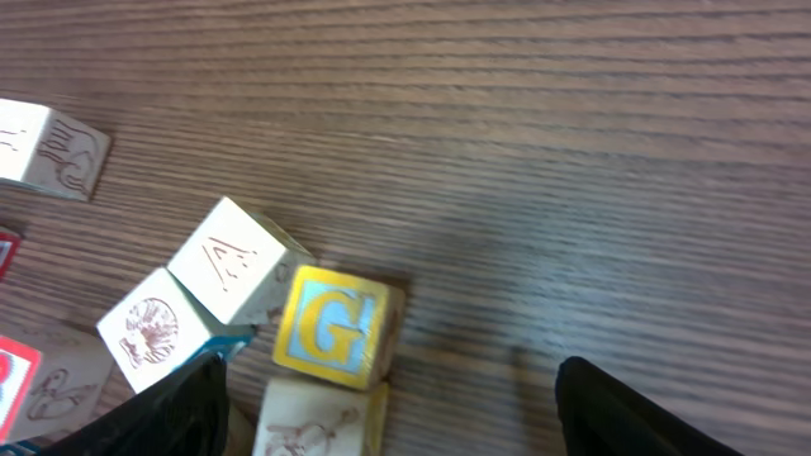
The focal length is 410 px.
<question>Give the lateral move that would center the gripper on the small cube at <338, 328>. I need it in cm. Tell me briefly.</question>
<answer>1.8 cm to the left, roughly.</answer>
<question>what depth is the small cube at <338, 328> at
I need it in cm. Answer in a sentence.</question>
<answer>It's roughly 11.8 cm from the lens.</answer>
